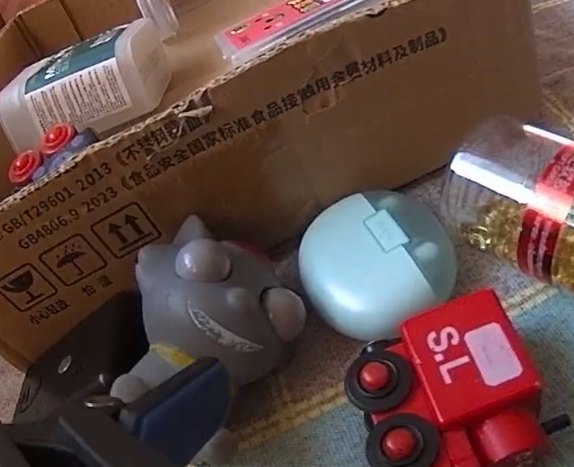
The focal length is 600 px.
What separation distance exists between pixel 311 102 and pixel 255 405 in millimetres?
103

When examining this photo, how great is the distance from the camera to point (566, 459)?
149mm

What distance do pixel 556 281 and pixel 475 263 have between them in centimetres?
4.1

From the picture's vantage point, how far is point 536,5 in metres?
0.295

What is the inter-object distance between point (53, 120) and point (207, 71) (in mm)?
87

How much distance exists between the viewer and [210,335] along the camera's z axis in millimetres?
173

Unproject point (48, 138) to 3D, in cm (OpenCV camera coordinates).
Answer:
(-11.7, -4.4, 27.5)

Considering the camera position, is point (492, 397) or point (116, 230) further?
point (116, 230)

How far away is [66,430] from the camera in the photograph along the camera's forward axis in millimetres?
88

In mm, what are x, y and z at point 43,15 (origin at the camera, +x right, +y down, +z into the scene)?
(-177, -146, 379)

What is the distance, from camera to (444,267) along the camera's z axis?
0.619 ft

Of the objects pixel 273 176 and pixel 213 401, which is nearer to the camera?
pixel 213 401

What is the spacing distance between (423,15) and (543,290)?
9.9 cm

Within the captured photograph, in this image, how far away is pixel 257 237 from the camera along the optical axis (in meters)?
0.227

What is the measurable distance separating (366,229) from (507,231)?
0.162 ft

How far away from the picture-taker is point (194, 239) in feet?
0.653

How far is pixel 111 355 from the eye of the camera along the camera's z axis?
7.67 inches

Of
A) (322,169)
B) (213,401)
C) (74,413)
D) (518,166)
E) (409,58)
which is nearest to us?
(74,413)

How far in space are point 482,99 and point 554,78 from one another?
0.066 meters

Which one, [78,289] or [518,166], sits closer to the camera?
[518,166]

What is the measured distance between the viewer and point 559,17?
28.1cm

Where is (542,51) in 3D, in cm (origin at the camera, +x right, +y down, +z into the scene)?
(12.2, -9.0, 26.6)

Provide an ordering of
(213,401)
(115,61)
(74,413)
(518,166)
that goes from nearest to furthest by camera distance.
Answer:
(74,413) < (213,401) < (518,166) < (115,61)
